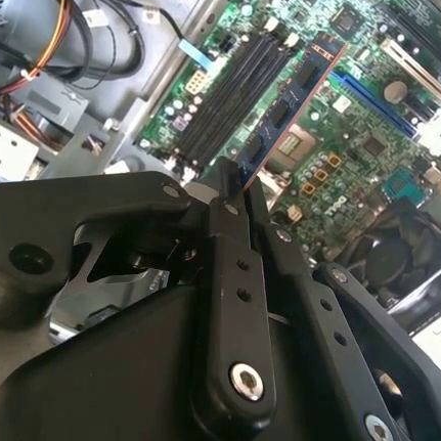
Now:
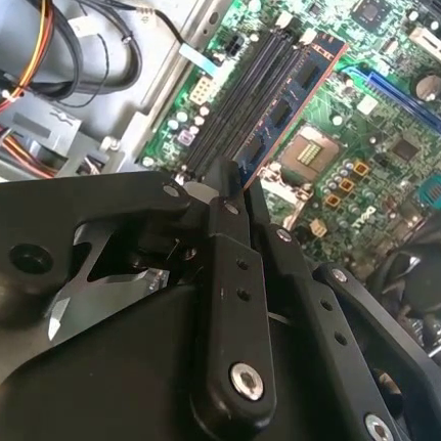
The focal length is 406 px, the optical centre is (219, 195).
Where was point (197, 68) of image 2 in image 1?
[194, 61]
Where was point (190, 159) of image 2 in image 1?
[183, 143]
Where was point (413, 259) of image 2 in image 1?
[376, 242]
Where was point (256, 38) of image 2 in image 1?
[246, 38]
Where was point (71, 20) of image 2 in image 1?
[84, 12]
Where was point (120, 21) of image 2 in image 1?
[128, 16]
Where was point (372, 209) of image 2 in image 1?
[344, 198]
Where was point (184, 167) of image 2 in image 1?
[177, 150]
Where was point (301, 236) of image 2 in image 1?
[278, 220]
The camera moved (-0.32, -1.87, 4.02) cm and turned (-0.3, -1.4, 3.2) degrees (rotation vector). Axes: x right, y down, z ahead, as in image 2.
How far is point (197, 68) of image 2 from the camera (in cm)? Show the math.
In image 1: (194, 61)
Lens distortion: small
Without the rotation = (194, 61) rotated by (0.3, 1.4, -3.2) degrees = (196, 60)
Disparity in y = 60 - 68 = -8 px, too small to triangulate
Depth by eye ≈ 30.7 cm
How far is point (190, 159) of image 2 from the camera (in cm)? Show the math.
In image 1: (183, 143)
Lens distortion: small
Without the rotation = (183, 143) rotated by (0.3, 1.4, -3.2) degrees = (190, 143)
Disparity in y = 143 - 159 = -16 px
Pixels from centre = 143 - 195 = -52 px
Depth = (focal length * move down - pixels from centre * move ahead) / disparity = (406 * (-1.87) - (-52) * 4.02) / (-16) = (-759.22 - (-209.04)) / (-16) = -550.18 / (-16) = 34.4 cm
